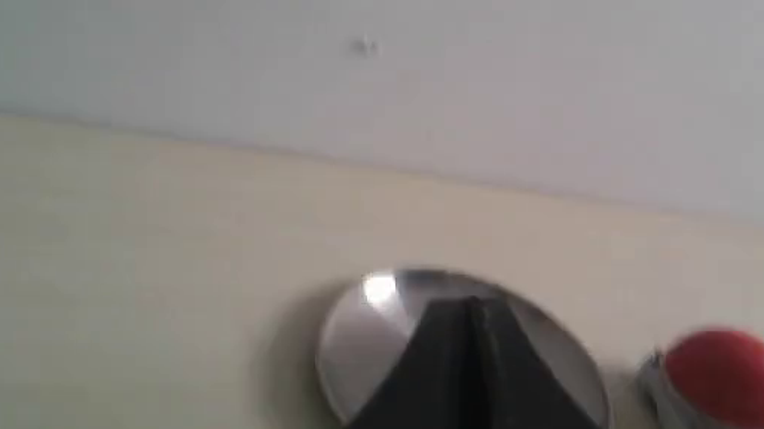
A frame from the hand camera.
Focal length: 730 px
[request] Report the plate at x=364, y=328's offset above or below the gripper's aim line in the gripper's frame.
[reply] 20.6 centimeters down.
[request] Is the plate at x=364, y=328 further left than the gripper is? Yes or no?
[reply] Yes.
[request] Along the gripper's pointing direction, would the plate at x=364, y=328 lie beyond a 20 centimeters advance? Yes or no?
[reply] Yes.
